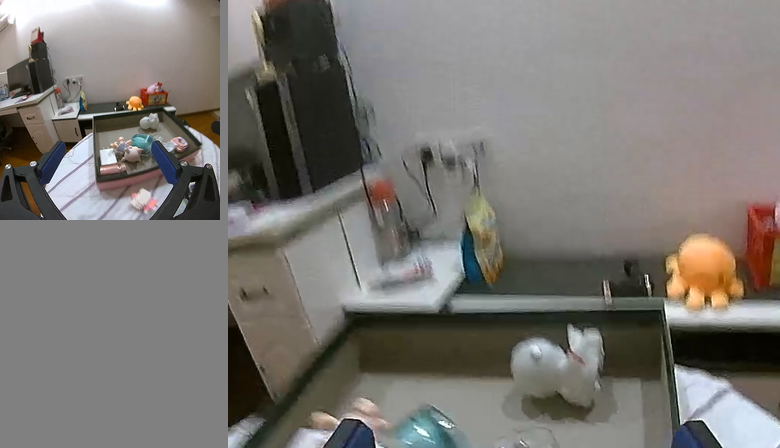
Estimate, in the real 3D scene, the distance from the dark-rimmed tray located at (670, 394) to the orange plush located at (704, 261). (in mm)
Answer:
It comes to 812 millimetres.
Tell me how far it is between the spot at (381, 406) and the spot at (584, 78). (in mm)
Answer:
Roughly 1075 millimetres.
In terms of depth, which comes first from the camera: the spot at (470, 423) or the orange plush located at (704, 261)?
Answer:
The nearer one is the spot at (470, 423).
